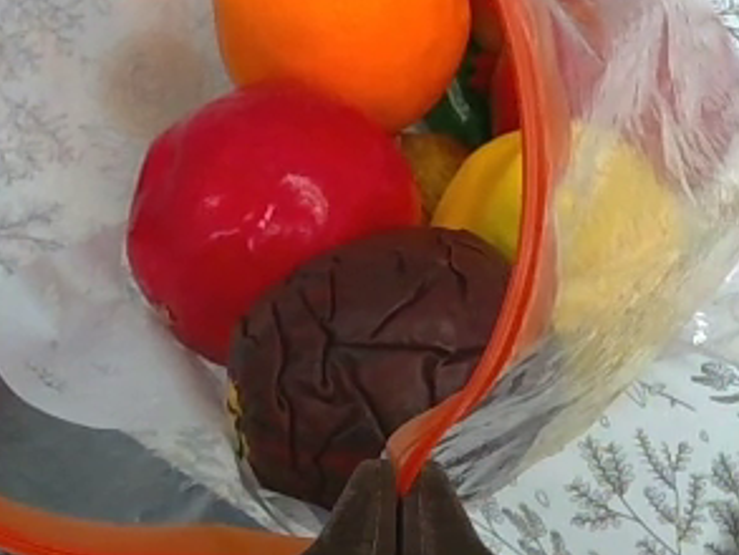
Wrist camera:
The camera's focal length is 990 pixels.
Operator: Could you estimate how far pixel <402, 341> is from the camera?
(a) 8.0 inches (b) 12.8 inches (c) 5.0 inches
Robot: (a) 8.0 inches
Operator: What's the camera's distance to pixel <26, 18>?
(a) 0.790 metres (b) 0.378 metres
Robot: (b) 0.378 metres
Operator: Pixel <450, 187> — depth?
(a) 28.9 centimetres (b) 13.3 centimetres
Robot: (a) 28.9 centimetres
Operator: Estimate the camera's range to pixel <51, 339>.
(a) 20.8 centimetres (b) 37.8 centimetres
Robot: (b) 37.8 centimetres
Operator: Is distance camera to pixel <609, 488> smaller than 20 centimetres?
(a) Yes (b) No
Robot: (b) No
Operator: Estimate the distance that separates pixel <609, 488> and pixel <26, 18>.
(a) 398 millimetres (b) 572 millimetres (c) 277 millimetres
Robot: (c) 277 millimetres
